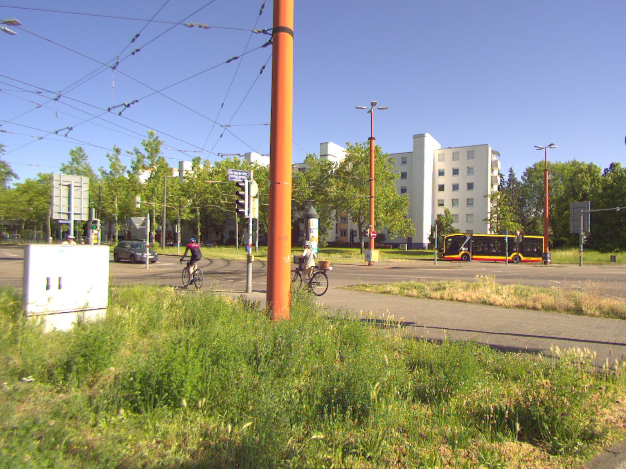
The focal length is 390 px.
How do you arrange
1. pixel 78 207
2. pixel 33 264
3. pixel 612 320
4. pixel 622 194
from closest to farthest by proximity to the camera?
pixel 33 264
pixel 612 320
pixel 78 207
pixel 622 194

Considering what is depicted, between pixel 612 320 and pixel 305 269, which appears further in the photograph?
pixel 305 269

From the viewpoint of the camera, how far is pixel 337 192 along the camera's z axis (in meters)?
52.7

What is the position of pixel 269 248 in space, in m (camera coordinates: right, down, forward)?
(-0.79, 0.25, 7.20)

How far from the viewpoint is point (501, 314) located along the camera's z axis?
8109 mm

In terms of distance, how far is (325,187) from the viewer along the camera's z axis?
59.6m

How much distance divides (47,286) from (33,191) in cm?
8231

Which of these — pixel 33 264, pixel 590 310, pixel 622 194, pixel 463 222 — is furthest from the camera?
pixel 463 222

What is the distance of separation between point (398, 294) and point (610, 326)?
17.2ft

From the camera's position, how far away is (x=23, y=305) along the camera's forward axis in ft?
20.6

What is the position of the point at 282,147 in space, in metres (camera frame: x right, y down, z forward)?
(-0.56, -1.56, 7.27)

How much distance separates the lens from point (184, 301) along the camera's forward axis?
6892 millimetres

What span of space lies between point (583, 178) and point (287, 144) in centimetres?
8197

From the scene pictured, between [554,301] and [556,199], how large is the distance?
80039 millimetres

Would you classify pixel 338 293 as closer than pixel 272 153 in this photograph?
No

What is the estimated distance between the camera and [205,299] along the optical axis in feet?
24.3

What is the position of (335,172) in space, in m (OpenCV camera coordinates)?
(3.40, -8.81, 56.48)

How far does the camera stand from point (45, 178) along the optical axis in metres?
65.1

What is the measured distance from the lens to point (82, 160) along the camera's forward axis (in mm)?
58665

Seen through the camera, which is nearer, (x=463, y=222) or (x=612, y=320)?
(x=612, y=320)

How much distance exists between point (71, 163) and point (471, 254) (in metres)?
54.9

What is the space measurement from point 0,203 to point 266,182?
94958 mm

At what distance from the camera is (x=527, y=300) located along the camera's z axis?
377 inches
